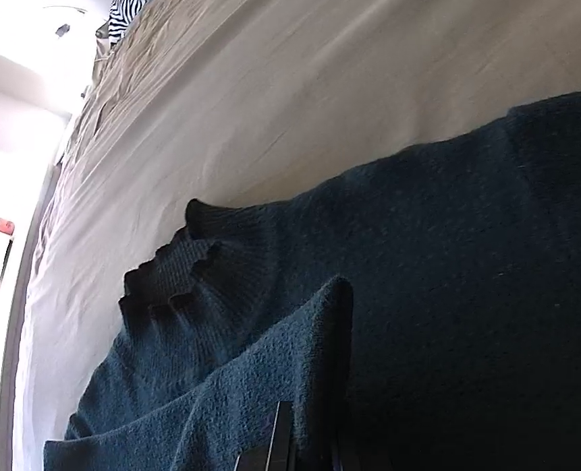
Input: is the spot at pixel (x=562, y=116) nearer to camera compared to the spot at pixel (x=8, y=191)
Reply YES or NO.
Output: YES
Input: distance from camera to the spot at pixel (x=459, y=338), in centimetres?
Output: 10.2 cm, roughly.
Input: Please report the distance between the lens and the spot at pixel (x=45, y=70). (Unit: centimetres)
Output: It's roughly 160.7 cm from the lens.
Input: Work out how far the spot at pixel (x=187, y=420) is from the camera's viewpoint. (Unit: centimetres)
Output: Around 15.5 cm.
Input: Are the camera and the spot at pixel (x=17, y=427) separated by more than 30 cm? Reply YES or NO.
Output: YES
